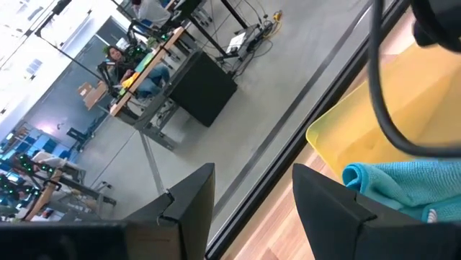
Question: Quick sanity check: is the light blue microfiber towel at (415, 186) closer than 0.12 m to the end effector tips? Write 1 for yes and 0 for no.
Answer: 0

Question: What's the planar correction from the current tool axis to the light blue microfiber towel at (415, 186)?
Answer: 0.151 m to the right / 0.060 m down

